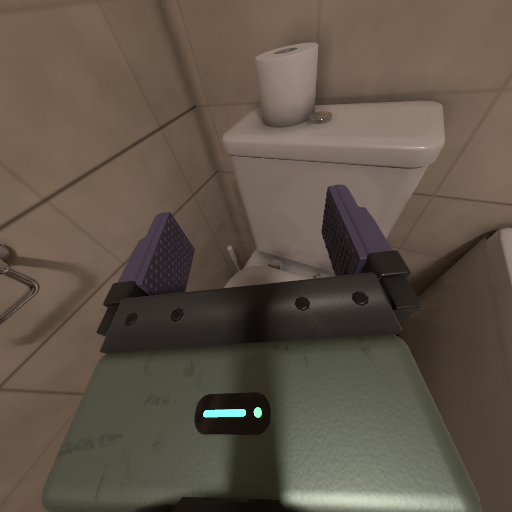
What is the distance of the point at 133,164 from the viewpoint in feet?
1.500

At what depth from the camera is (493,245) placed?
0.437 metres

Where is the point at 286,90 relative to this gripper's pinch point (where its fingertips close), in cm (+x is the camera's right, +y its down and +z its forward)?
(5.5, -25.8, 19.7)

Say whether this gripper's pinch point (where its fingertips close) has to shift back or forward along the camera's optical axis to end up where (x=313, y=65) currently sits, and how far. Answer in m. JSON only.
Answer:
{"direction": "forward", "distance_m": 0.187}

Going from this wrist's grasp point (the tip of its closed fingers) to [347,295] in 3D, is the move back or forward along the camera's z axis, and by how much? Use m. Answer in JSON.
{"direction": "back", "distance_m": 0.068}

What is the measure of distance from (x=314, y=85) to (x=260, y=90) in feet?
0.315

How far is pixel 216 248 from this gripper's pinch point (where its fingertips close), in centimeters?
73.3

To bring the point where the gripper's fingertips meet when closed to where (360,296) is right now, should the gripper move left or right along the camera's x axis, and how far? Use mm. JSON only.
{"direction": "right", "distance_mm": 36}

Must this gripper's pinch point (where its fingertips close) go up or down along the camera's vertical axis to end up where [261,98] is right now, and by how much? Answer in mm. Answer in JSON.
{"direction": "up", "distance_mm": 272}

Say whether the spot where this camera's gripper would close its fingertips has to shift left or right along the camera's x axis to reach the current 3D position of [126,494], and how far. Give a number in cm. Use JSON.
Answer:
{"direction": "left", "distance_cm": 2.5}

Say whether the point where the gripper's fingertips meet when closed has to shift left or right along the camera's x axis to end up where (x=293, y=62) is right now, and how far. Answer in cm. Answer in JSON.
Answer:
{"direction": "right", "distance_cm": 6.2}

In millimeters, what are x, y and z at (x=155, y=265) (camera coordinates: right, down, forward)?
(-52, 5, 100)

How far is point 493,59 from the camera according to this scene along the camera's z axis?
29.1 cm

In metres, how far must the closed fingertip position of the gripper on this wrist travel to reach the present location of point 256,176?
0.339

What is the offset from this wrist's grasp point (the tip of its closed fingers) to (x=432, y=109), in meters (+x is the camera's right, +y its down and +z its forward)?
(0.292, -0.217, 0.186)

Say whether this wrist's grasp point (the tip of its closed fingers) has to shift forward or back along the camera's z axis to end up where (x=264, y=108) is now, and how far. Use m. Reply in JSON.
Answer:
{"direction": "forward", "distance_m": 0.237}

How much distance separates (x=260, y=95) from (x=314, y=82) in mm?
97

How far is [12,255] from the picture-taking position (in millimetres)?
328

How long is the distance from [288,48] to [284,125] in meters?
0.118

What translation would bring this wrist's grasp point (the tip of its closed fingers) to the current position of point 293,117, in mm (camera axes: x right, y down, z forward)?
(73, -234, 228)
